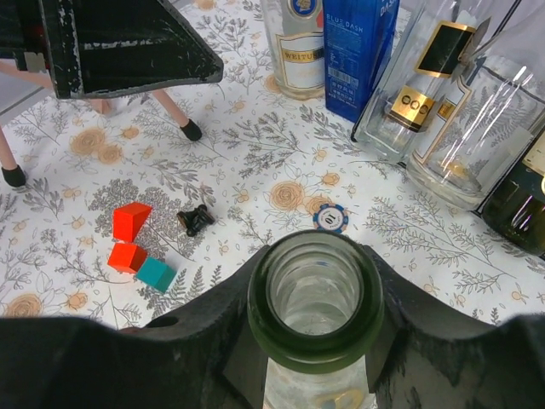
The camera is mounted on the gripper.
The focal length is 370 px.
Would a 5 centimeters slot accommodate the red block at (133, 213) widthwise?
yes
